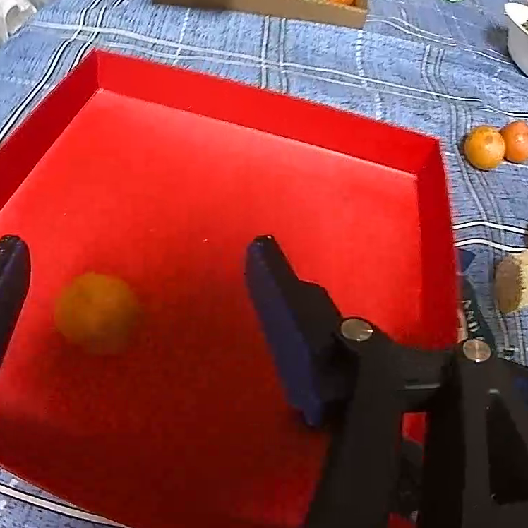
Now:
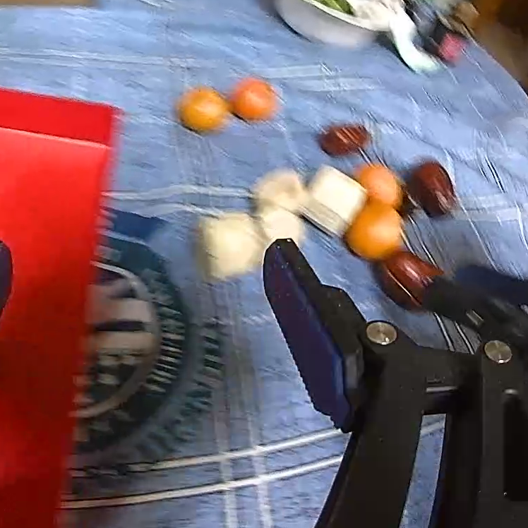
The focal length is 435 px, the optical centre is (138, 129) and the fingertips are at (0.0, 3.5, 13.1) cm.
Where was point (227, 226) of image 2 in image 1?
out of view
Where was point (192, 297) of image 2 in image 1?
[494, 326]
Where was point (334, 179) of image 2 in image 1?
out of view
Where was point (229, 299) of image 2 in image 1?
[517, 329]
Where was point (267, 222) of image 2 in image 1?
out of view
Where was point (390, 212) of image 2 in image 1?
out of view
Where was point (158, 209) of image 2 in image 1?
[464, 241]
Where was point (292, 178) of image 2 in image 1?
out of view
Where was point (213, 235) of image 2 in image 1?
[524, 268]
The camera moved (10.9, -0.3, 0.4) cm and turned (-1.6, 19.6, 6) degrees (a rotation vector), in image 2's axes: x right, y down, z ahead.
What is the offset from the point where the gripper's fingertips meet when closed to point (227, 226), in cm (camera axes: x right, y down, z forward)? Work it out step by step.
Match in image 1: out of view, so can't triangulate
Depth: about 21.2 cm
Right of the camera: about 4.5 cm
Down from the camera: about 4.9 cm
Offset = (right, down, depth) - fingertips = (4.5, 4.9, 21.2) - (0.0, 3.5, 13.1) = (4.5, 1.4, 8.1) cm
Between the fingers? no
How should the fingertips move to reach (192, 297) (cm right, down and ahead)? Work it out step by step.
Match in image 1: (494, 326)
Lens distortion: too large to triangulate
Depth: about 21.0 cm
Right of the camera: about 2.8 cm
Down from the camera: about 8.6 cm
Offset = (right, down, depth) - fingertips = (2.8, 8.6, 21.0) - (0.0, 3.5, 13.1) = (2.8, 5.1, 7.9) cm
Between the fingers? no
